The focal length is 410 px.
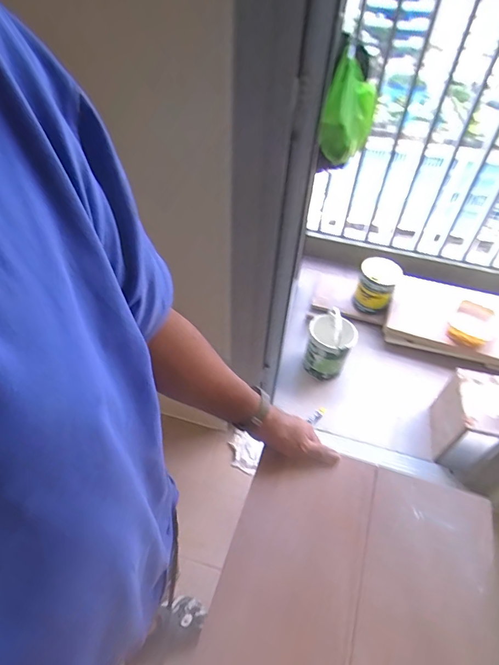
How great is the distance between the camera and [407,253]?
6.167ft

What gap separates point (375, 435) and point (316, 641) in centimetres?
115.5

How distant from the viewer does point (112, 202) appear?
0.262 meters

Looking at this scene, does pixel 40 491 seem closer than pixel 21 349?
No

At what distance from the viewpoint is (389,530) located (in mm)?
503

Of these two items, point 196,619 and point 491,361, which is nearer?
point 196,619

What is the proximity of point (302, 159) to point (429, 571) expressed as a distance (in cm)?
68.3

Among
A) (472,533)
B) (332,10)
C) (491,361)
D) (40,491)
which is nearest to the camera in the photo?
(40,491)

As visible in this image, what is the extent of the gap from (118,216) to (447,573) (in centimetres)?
51.8

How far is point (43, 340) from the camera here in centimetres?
19.6

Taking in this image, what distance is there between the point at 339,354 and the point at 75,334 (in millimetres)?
1286

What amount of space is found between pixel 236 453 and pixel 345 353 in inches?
20.11

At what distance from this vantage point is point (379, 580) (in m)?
0.464

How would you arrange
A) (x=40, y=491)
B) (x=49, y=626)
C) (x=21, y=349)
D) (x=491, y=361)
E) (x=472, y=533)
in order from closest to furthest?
(x=21, y=349) < (x=40, y=491) < (x=49, y=626) < (x=472, y=533) < (x=491, y=361)

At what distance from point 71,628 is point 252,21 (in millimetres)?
690

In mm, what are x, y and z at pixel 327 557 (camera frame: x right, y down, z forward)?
(92, 265, 480)

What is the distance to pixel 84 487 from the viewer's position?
0.238 meters

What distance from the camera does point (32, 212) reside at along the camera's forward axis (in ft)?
0.638

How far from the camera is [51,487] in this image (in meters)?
0.211

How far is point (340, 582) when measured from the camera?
46.3 cm

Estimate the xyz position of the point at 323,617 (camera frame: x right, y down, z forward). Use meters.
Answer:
(0.081, 0.312, 0.446)

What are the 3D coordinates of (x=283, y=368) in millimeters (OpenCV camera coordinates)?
(141, 148, 1677)

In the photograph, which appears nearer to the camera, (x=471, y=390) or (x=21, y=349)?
(x=21, y=349)
